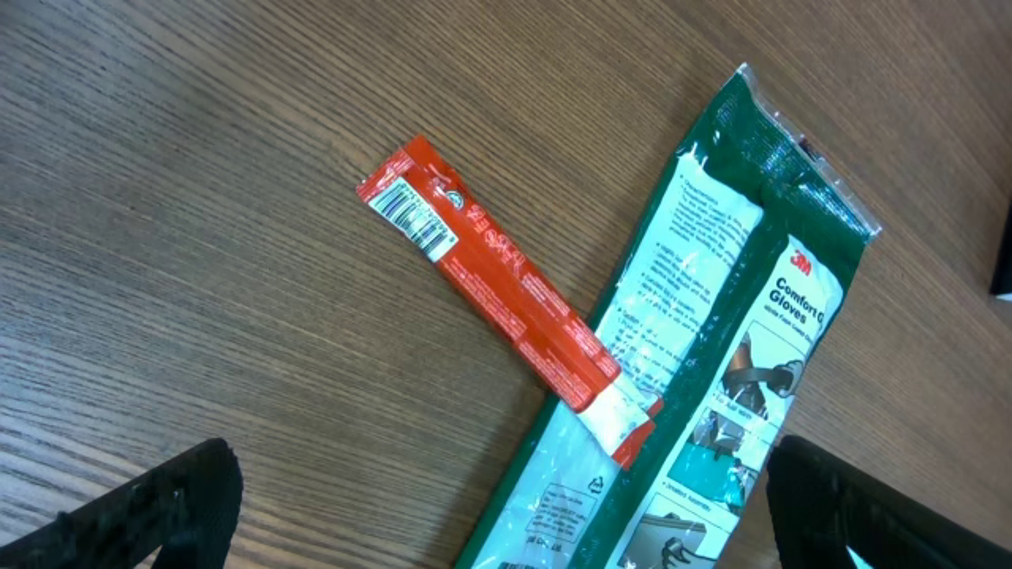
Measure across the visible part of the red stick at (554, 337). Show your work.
Actual size ≈ 16.1 cm
Edges: (386, 161), (647, 434)
Size in pixels = √((647 − 386)² + (434 − 161)²) = 378 px
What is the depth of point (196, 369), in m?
0.18
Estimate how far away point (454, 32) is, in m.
0.20
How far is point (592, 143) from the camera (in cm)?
22.2
